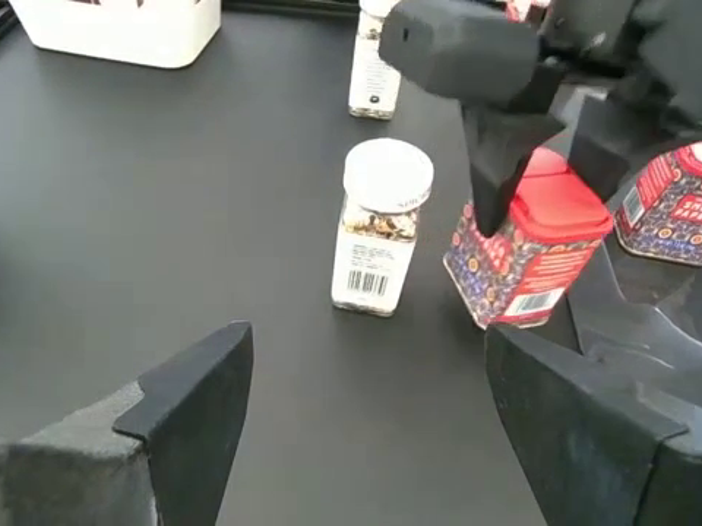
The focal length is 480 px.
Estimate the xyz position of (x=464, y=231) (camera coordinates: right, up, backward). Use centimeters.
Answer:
(6.5, 1.8, -27.9)

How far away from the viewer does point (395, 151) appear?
250 mm

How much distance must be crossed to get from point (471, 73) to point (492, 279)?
0.405 feet

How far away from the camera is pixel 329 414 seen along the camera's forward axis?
0.872ft

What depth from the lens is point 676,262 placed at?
36.4 centimetres

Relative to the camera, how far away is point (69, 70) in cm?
45.8

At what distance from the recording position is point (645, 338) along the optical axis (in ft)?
1.055

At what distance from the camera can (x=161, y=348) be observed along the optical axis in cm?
28.0

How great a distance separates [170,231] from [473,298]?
0.216m

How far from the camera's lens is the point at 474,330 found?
31.2cm

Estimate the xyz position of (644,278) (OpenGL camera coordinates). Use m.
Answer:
(0.212, -0.011, -0.354)

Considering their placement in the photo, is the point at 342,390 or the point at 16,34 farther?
the point at 16,34

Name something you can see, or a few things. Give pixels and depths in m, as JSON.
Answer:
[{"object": "red lid", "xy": [562, 206], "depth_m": 0.232}]

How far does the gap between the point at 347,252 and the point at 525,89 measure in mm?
122

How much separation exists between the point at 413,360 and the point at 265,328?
9.4 centimetres

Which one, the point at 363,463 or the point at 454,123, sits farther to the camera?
the point at 454,123

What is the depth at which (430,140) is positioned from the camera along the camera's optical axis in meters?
0.438
